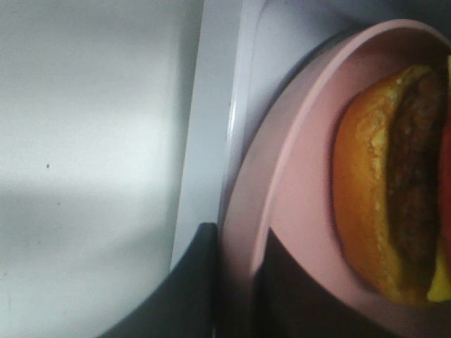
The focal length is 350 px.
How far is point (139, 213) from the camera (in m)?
0.154
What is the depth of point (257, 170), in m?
0.098
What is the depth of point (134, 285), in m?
0.154
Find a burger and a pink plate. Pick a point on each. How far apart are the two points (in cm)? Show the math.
Burger: at (394, 212), depth ~ 13.7 cm
Pink plate: at (303, 177), depth ~ 14.4 cm
Offset in the image plane ~ 3.6 cm
Depth offset = 14.4 - 13.7 = 0.7 cm
Distance = sqrt(offset in the image plane**2 + depth offset**2) = sqrt(3.6**2 + 0.7**2) = 3.7 cm
